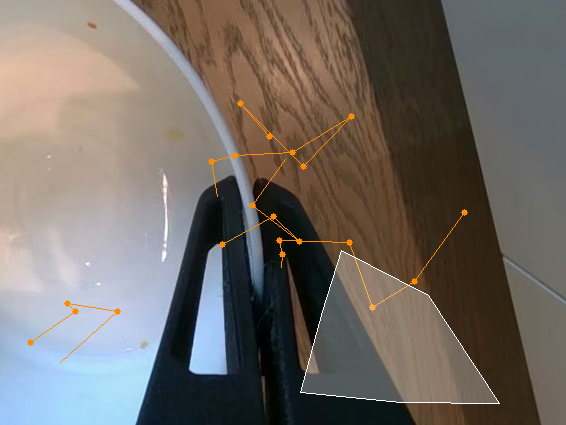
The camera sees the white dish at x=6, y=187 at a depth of 172 millimeters.
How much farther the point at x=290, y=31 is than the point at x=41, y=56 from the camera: 426 millimeters.
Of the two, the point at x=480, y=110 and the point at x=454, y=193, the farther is the point at x=454, y=193.
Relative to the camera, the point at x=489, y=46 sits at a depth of 449 millimeters.
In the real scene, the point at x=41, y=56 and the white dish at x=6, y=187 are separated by 45 millimeters, point to point.
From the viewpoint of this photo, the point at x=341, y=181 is 639 millimeters away.
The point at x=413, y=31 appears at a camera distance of 605 millimeters.
